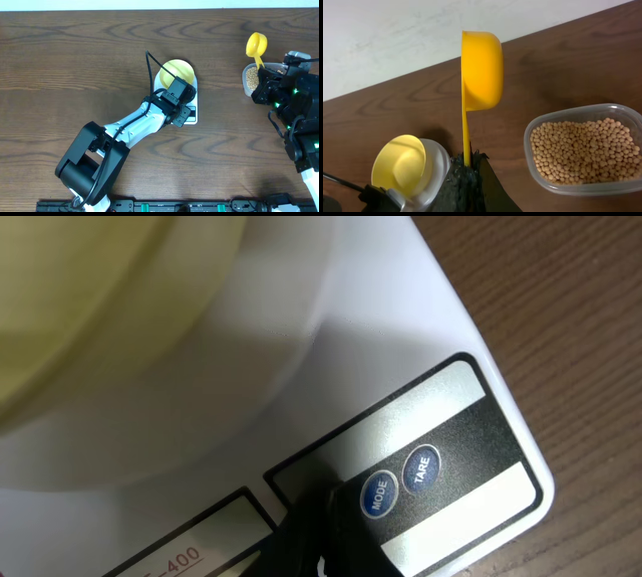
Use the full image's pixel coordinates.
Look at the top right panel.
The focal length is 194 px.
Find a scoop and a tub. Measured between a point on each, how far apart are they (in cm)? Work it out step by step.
Scoop: pixel (480, 69), depth: about 10.7 cm
Tub: pixel (590, 187), depth: about 24.0 cm
Difference in the image plane: about 19.5 cm
Depth difference = 24.0 - 10.7 = 13.3 cm
Total distance = sqrt(difference in the image plane^2 + depth difference^2) = sqrt(19.5^2 + 13.3^2) = 23.6 cm
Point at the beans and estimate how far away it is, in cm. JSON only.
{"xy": [585, 149], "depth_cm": 28.2}
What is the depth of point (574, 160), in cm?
27.4
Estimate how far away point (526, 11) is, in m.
0.480
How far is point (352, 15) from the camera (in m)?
0.474
